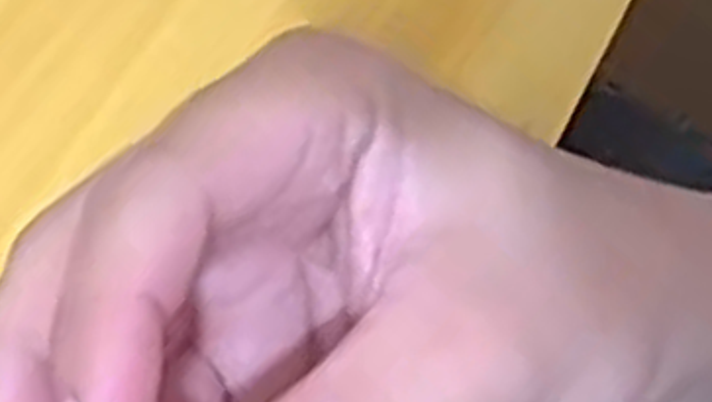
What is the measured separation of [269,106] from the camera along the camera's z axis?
21.6 cm

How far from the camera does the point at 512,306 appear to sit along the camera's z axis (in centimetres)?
21.0

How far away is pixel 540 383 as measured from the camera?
0.21 metres

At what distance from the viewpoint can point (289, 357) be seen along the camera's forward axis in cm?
25.0

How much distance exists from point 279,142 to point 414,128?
0.03 meters

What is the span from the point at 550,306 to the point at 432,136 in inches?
1.34

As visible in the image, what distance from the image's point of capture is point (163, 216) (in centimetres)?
19.7

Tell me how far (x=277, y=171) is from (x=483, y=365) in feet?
0.14

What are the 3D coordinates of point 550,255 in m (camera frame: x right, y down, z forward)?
(0.030, 0.008, 0.219)

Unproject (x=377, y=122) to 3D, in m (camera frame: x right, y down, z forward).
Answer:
(0.003, -0.013, 0.222)

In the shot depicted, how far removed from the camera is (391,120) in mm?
224

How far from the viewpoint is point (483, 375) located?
208 millimetres

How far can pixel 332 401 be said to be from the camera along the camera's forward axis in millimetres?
202

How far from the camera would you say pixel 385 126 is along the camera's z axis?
8.78 inches

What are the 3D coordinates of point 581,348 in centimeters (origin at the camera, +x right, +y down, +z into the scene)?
(3.5, 2.3, 21.7)
